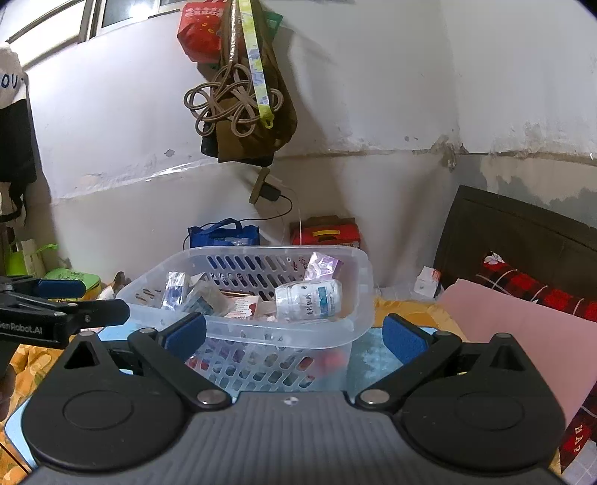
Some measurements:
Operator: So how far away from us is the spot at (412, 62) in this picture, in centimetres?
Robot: 89.3 cm
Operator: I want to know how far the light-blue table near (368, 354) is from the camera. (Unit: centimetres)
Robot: 34.4 cm
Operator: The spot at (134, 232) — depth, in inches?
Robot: 38.2 in
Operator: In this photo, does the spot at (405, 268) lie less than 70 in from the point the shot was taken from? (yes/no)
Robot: yes
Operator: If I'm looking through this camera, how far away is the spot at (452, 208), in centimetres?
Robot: 108.8 cm
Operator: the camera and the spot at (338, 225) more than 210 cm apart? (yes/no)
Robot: no
